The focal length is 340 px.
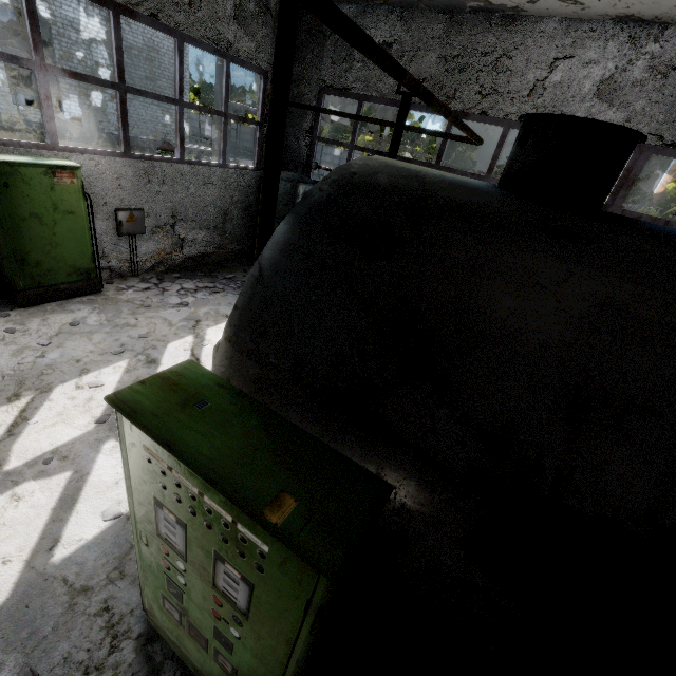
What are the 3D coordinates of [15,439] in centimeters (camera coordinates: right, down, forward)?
(-380, 120, 398)

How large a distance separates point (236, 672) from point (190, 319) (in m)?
6.12

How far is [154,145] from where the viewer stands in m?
25.8

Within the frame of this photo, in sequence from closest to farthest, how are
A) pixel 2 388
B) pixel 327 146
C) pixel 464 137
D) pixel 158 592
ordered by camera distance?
pixel 158 592 < pixel 2 388 < pixel 464 137 < pixel 327 146

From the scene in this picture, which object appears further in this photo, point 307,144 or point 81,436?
point 307,144

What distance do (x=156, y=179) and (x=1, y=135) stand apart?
21583 mm

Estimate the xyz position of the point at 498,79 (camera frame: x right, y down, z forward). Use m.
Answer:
(3.59, -5.80, 7.59)

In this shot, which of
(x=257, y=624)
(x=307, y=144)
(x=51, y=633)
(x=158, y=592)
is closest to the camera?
(x=257, y=624)

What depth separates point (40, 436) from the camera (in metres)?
4.09

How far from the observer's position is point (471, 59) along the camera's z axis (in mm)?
7707

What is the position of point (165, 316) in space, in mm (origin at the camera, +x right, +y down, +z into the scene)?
(-3573, -448, 6992)

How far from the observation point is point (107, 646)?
2.66m

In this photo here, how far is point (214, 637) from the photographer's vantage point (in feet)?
6.75

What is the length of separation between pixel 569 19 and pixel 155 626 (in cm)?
1134

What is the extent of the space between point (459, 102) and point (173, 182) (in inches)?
281

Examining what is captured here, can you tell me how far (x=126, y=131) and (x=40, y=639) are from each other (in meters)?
8.11

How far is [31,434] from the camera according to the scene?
4.09 metres

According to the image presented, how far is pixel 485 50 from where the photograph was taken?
24.7ft

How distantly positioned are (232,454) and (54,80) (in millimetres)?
36259

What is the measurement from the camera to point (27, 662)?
8.21ft

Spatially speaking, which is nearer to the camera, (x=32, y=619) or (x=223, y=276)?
(x=32, y=619)

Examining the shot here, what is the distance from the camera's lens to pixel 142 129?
28672mm
